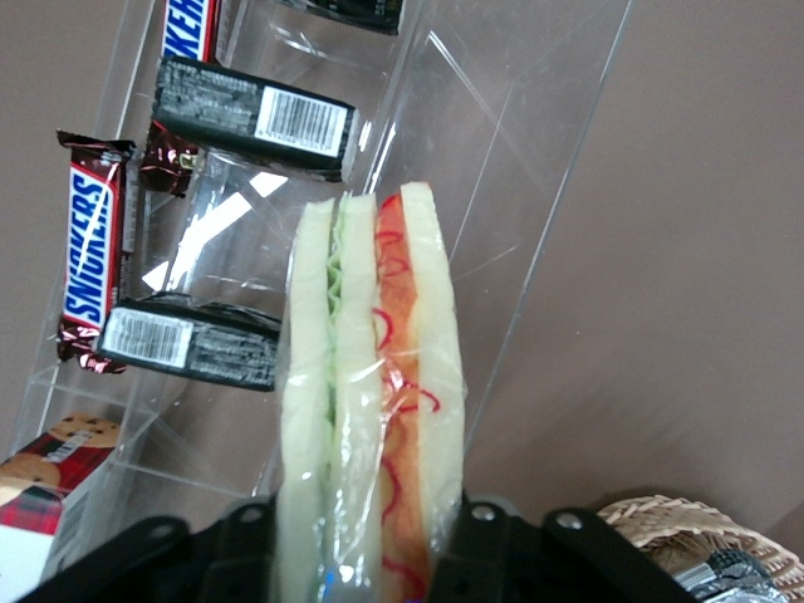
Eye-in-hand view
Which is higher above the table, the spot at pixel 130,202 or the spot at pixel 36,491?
the spot at pixel 36,491
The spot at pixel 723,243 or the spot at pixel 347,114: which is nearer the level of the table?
the spot at pixel 723,243
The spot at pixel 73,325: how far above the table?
around 0.046 meters
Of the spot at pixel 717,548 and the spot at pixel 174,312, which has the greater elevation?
the spot at pixel 174,312
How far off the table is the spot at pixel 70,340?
around 0.042 meters
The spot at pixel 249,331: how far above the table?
around 0.138 meters
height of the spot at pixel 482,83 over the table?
around 0.000 meters
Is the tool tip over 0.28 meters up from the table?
no
